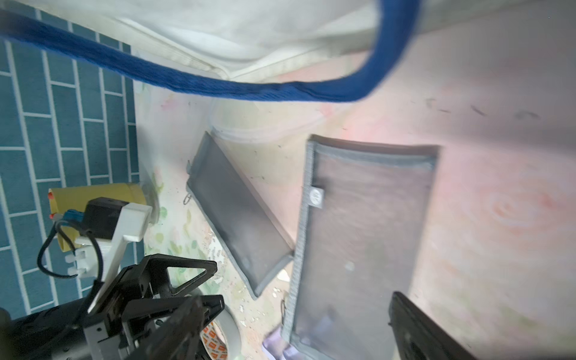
The gap between the jaw tips and the smaller grey pouch at column 240, row 212 is about 227 mm.
